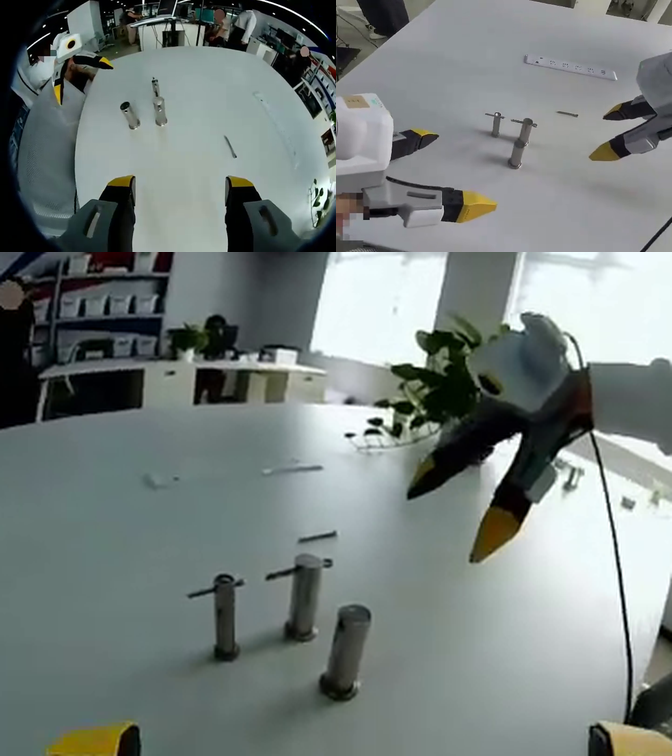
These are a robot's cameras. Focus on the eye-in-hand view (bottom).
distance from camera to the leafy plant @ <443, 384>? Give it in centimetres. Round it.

approximately 86 centimetres

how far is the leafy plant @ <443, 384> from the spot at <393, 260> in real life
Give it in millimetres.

approximately 3247 millimetres

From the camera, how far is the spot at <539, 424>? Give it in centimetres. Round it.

approximately 28 centimetres

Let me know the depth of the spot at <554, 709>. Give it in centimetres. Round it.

approximately 24 centimetres

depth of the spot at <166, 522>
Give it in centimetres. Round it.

approximately 42 centimetres

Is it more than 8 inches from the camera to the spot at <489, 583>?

yep

